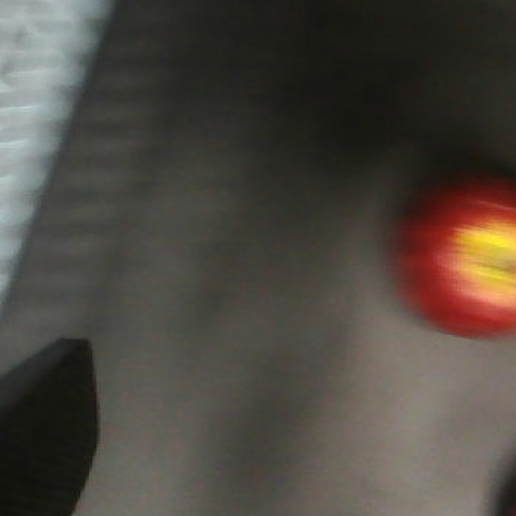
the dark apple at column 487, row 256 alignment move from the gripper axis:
right: 2 inches / down: 2 inches
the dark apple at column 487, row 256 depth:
12 inches
